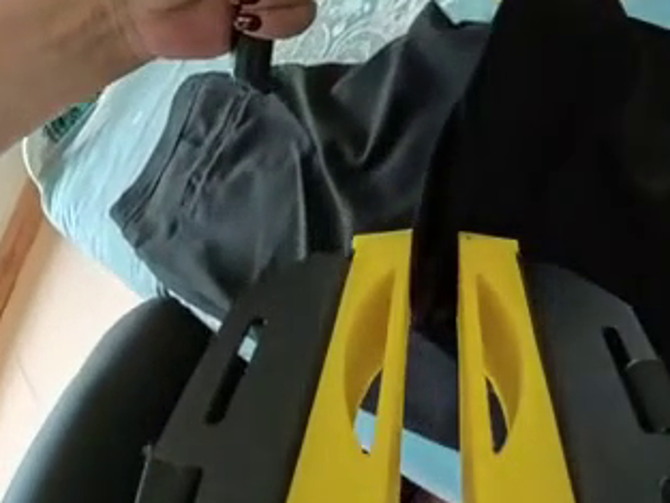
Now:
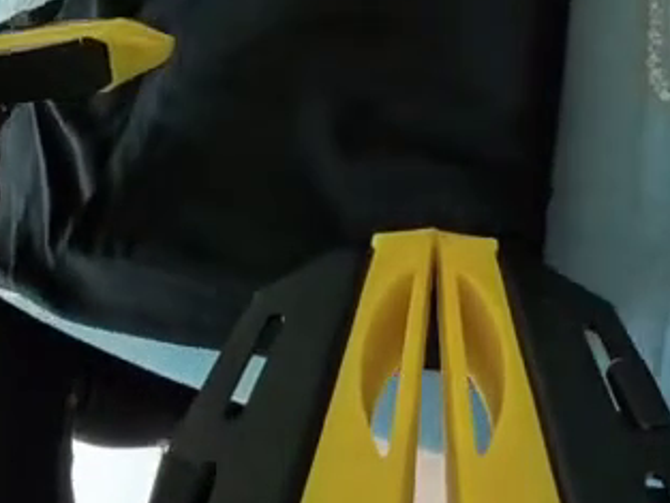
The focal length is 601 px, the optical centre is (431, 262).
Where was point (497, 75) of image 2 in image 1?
out of view
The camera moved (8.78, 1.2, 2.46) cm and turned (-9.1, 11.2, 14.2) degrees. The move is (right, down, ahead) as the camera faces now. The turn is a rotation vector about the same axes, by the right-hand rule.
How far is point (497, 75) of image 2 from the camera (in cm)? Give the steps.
Same point in image 1: out of view, so can't triangulate
Depth by eye ≈ 23.0 cm
